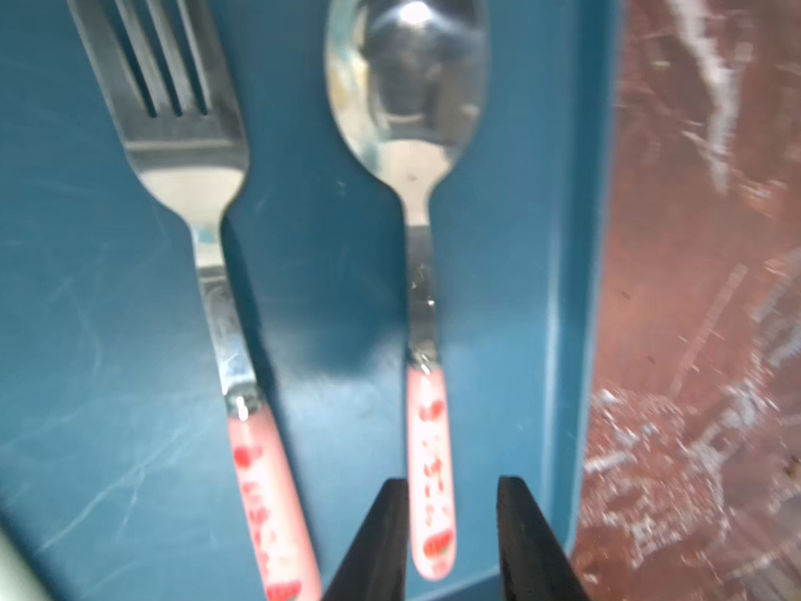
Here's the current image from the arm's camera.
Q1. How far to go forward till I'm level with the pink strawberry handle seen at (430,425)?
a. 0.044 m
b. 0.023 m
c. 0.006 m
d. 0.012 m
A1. b

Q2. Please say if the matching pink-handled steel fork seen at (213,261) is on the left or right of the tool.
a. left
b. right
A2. a

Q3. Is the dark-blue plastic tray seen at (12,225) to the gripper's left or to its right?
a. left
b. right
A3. a

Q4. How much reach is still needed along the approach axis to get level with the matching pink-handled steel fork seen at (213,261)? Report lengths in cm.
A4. 2.1 cm

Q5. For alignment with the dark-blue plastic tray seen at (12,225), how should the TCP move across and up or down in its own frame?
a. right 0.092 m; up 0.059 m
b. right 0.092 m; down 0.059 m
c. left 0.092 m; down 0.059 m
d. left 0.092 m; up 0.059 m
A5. d

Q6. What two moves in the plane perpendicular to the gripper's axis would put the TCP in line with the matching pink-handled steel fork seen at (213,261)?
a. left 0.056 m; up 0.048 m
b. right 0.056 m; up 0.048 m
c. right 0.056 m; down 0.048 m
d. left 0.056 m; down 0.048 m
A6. a

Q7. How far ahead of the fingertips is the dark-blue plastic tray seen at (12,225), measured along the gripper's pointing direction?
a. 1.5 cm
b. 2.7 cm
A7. a

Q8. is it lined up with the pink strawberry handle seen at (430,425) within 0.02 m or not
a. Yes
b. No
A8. a

